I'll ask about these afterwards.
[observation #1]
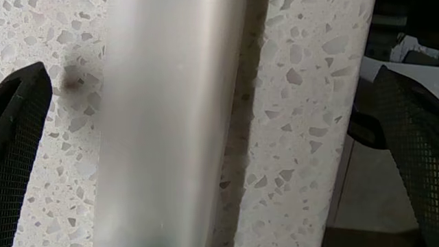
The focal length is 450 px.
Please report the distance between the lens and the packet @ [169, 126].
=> About 0.125 metres from the camera.
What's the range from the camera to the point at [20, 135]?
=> It's roughly 0.094 metres from the lens.
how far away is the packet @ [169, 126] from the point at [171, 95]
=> 0.009 metres or so.
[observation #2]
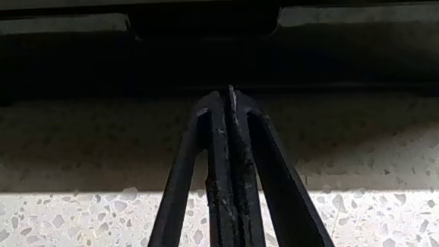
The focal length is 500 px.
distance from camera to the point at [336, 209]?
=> The camera is 0.171 metres from the point at [336, 209].
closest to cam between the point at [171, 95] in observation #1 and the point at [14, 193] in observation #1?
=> The point at [14, 193] in observation #1 is nearer the lens.
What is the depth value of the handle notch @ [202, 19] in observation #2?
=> Depth: 0.150 metres.
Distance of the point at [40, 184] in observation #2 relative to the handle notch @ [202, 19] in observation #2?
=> I'd say 0.086 metres.
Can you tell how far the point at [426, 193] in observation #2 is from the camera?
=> It's 0.173 metres away.
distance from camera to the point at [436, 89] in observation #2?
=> The depth is 0.186 metres.
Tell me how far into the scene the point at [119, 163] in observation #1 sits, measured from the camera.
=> The camera is 0.130 metres from the point at [119, 163] in observation #1.
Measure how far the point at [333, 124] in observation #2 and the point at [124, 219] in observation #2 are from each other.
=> Around 0.084 metres.
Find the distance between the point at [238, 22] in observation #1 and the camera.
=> Roughly 0.115 metres from the viewpoint.
